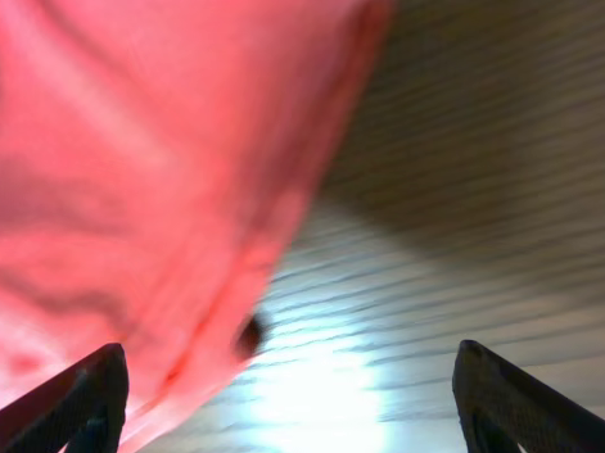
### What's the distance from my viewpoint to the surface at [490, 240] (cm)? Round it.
about 14cm

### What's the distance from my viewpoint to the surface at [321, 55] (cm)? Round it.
about 14cm

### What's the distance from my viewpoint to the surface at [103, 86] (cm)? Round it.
about 15cm

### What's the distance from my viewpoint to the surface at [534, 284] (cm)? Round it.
about 13cm

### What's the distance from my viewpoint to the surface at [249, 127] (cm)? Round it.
about 14cm

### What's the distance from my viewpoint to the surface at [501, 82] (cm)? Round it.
about 13cm

